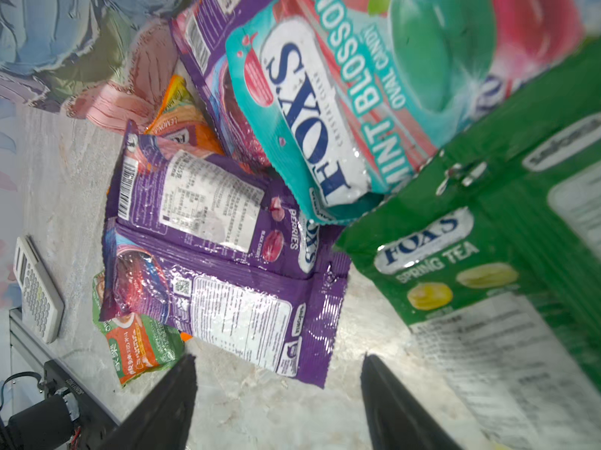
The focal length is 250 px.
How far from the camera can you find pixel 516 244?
9.3 cm

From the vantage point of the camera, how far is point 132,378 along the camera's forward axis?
26.0 centimetres

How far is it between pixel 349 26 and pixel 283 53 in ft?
0.110

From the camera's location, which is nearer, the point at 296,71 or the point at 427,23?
the point at 427,23

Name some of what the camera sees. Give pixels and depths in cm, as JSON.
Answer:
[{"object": "green tea-candy packet", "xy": [485, 253], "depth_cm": 9.9}, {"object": "teal mint-candy packet", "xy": [313, 116], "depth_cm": 12.2}, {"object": "purple foil packet", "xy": [235, 304], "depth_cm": 15.2}]

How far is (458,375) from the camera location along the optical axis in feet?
0.386

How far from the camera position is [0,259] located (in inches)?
17.93

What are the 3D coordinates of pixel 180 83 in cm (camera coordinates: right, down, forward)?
(-9.3, -10.2, 18.7)

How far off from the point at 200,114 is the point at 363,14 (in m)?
0.130

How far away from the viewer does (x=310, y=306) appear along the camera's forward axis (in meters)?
0.157

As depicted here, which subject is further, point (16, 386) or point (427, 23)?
point (16, 386)

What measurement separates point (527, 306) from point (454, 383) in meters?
0.047

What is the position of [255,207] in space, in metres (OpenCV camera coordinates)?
(-0.027, -0.009, 0.145)

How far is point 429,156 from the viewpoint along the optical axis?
10.6 centimetres

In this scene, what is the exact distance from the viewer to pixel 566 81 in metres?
0.090

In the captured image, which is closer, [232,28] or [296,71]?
[296,71]

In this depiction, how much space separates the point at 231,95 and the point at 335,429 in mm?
218

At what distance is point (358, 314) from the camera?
0.526 feet
